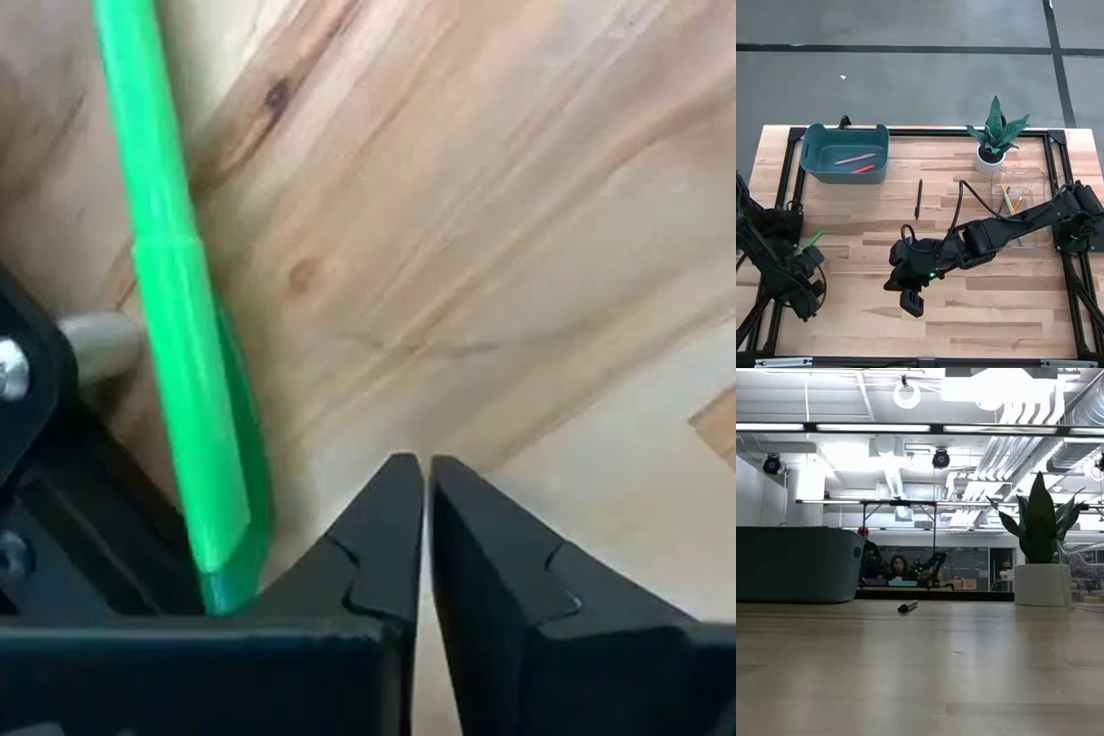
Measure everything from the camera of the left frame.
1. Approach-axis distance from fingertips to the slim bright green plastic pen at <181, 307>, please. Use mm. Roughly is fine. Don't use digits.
six millimetres
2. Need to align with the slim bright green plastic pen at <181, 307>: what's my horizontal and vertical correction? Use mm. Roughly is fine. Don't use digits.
left: forty-one millimetres, up: twenty-nine millimetres
